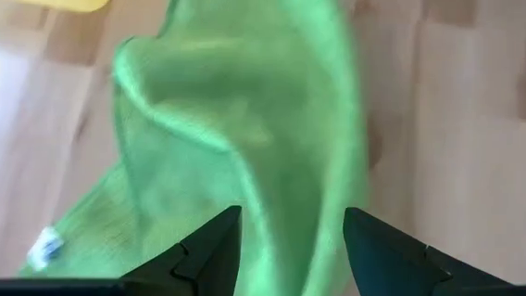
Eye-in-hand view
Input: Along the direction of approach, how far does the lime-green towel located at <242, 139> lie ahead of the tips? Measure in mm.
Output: 82 millimeters.
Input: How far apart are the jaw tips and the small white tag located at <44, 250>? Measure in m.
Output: 0.176 meters.
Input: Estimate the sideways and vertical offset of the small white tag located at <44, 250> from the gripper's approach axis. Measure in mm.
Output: Left by 155 millimeters, down by 57 millimeters.
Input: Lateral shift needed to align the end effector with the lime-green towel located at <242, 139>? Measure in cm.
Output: Left by 2.9 centimeters.
